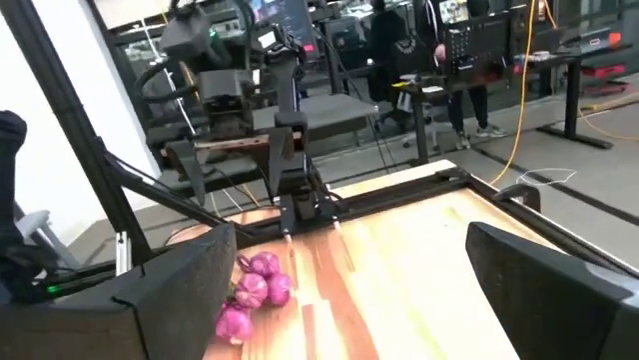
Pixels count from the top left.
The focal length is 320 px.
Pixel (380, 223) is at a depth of 0.675 metres.
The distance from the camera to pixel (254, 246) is 0.698 metres.
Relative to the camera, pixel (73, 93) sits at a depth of 0.562 metres.
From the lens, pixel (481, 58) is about 2.273 metres away.
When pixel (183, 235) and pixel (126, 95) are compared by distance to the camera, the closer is pixel (183, 235).
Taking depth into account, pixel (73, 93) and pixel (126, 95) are 3.319 metres apart.
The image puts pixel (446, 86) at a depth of 2.307 metres.
